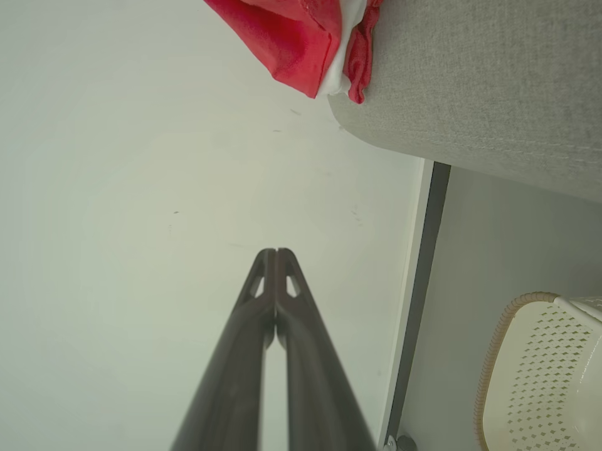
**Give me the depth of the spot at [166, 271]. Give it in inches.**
About 26.2 in from the camera.

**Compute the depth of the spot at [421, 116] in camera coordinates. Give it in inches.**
It's roughly 9.6 in from the lens.

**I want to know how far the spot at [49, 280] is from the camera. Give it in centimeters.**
Maybe 61.8 cm.

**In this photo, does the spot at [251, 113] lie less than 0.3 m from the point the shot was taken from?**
no

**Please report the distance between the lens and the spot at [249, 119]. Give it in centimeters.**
Somewhere near 59.0 cm.

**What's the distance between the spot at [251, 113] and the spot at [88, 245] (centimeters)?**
The distance is about 42.8 cm.

